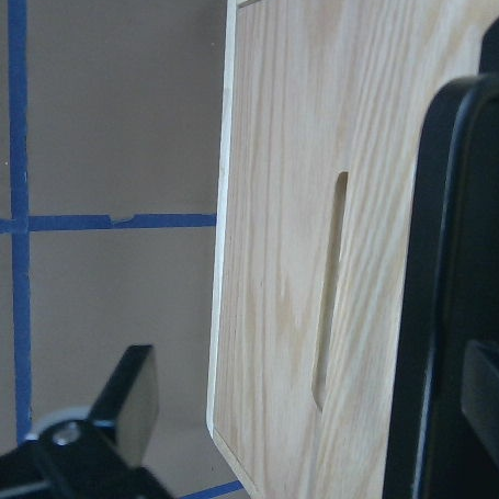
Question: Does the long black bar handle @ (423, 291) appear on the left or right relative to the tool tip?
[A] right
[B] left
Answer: A

